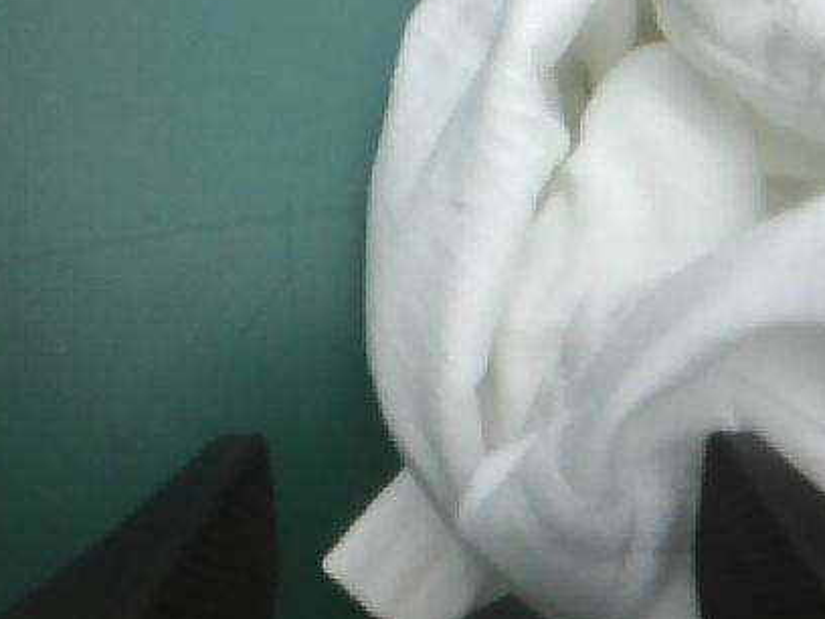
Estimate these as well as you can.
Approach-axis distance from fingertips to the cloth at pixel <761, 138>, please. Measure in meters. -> 0.034 meters
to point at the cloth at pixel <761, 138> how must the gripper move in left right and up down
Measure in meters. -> 0.037 meters right, then 0.036 meters up
